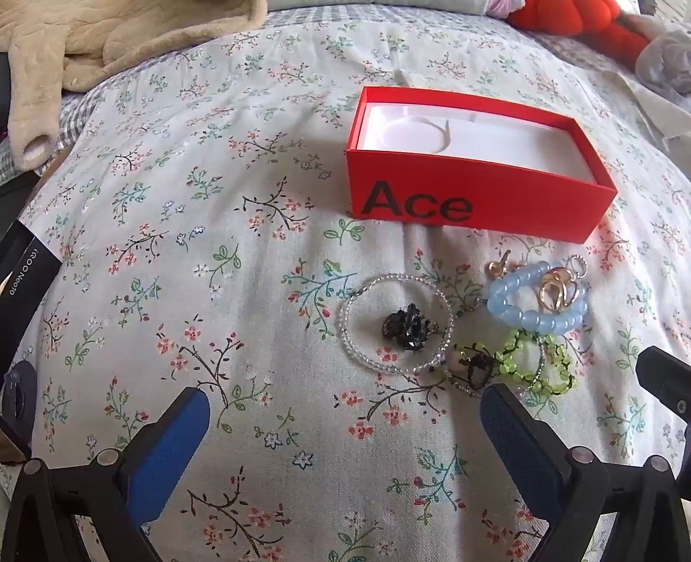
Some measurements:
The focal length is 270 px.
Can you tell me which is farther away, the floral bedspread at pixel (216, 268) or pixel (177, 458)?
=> The floral bedspread at pixel (216, 268).
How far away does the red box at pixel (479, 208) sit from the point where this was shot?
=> 184 millimetres.
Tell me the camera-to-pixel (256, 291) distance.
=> 193 millimetres.
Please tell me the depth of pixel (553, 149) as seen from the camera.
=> 186 millimetres.
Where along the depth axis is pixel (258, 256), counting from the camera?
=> 204 millimetres.
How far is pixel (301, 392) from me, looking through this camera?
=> 159 millimetres.
